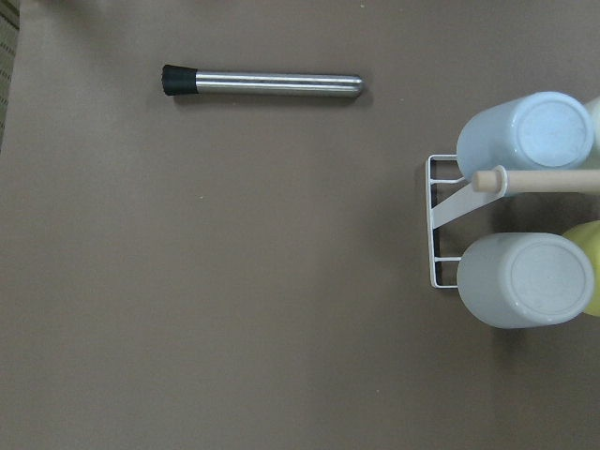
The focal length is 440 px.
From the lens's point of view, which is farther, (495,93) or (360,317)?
(495,93)

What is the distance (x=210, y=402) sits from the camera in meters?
0.416

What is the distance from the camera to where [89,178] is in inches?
17.80

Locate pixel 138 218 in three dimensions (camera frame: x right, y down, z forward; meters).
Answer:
(-0.165, -0.009, 0.444)

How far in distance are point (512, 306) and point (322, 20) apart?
35.4 cm

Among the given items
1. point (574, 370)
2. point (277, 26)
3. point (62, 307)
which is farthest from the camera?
point (277, 26)

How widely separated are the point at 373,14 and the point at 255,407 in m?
0.421

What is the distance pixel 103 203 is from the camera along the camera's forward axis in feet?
1.469

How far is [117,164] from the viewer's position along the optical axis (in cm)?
45.4

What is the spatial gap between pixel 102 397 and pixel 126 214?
0.181m

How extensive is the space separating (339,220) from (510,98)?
217mm

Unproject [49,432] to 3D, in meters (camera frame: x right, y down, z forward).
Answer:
(-0.242, 0.197, 0.417)

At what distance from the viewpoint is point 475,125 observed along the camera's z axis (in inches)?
13.21

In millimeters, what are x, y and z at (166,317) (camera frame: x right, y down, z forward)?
(-132, 88, 429)

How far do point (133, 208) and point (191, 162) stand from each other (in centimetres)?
7.5

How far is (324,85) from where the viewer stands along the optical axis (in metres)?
0.440

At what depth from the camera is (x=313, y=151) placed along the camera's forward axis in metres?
0.448

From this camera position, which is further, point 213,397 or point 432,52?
point 432,52

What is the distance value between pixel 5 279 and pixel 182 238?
185mm

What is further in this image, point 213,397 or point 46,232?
point 46,232

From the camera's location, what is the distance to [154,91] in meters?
0.464

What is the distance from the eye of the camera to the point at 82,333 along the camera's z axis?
430 millimetres

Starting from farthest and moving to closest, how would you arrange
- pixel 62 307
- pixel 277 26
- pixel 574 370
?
pixel 277 26 > pixel 62 307 > pixel 574 370
